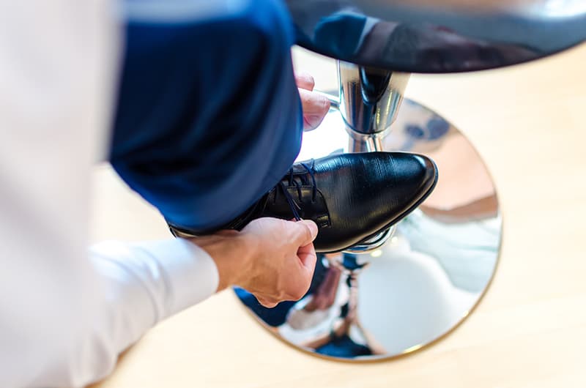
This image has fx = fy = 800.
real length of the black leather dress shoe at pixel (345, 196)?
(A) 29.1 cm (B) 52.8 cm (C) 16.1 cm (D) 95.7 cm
(A)
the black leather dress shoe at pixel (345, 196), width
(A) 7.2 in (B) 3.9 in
(B)
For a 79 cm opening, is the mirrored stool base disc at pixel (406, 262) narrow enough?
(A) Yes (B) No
(A)
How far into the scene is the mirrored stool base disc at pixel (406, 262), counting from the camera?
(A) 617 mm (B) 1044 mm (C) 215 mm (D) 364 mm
(B)
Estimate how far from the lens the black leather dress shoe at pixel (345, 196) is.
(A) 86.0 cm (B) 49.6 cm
(A)
